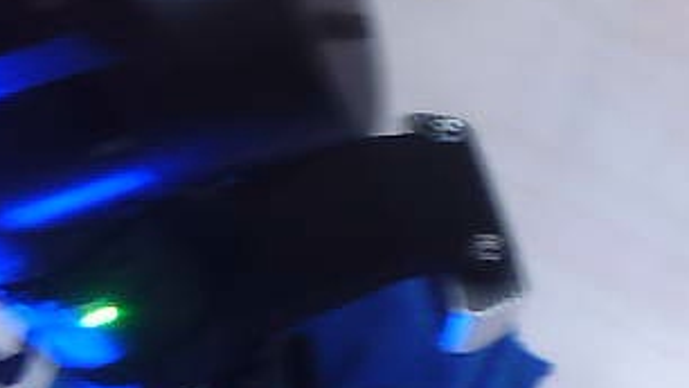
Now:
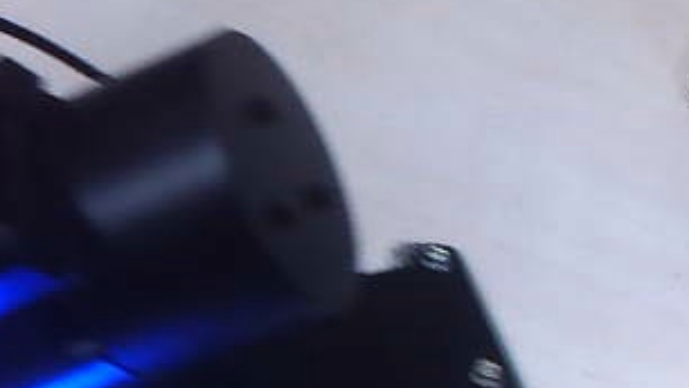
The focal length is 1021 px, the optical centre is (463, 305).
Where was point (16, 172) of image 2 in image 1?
moved
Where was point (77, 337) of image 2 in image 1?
moved
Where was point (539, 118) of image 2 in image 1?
[642, 90]
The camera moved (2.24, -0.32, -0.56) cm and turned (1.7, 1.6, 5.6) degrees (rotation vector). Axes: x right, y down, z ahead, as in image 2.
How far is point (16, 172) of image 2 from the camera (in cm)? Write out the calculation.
Same point in image 1: it moved, so can't triangulate
Depth ~ 18.0 cm
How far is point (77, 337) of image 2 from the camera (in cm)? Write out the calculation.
Same point in image 1: it moved, so can't triangulate
Depth ~ 19.3 cm
